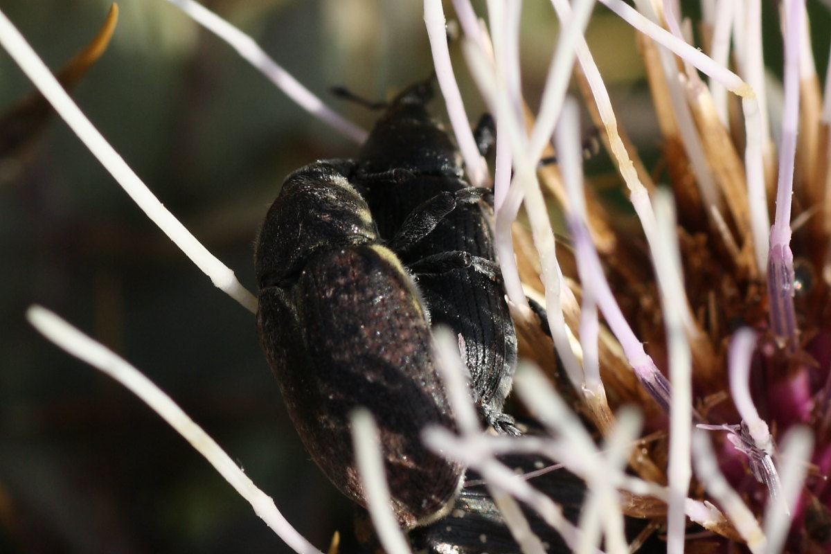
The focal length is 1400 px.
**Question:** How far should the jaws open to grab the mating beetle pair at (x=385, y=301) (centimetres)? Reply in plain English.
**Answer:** The width of the mating beetle pair at (x=385, y=301) is 0.8 cm.

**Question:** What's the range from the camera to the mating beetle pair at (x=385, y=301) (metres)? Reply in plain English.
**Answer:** The depth of the mating beetle pair at (x=385, y=301) is 0.045 m.

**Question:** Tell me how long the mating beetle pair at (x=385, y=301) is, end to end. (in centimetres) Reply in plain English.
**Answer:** Tip to tip, the mating beetle pair at (x=385, y=301) measures about 1.4 cm.

